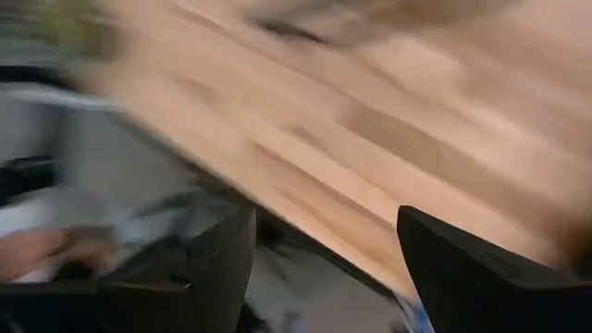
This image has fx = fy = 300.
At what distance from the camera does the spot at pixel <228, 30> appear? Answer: 45.0 centimetres
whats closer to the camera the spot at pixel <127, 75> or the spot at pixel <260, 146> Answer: the spot at pixel <260, 146>
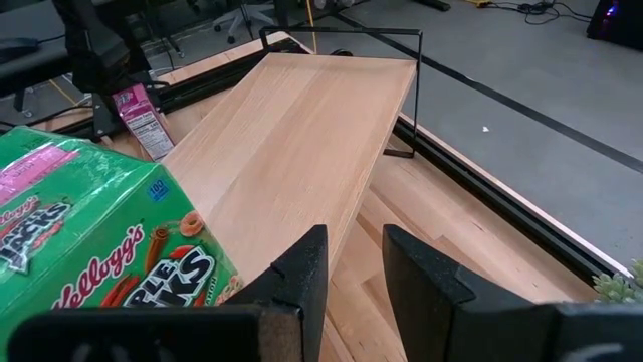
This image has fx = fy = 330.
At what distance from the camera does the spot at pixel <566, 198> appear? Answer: 140.8 centimetres
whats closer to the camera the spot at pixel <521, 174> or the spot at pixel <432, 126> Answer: the spot at pixel <521, 174>
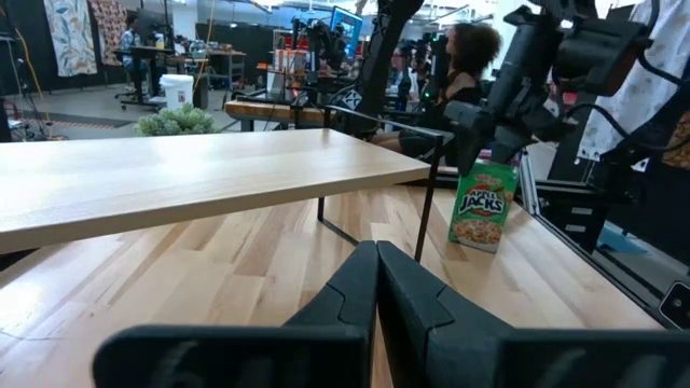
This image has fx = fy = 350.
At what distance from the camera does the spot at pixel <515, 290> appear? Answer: 43.2 centimetres
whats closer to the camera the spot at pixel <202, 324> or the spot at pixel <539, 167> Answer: the spot at pixel <202, 324>
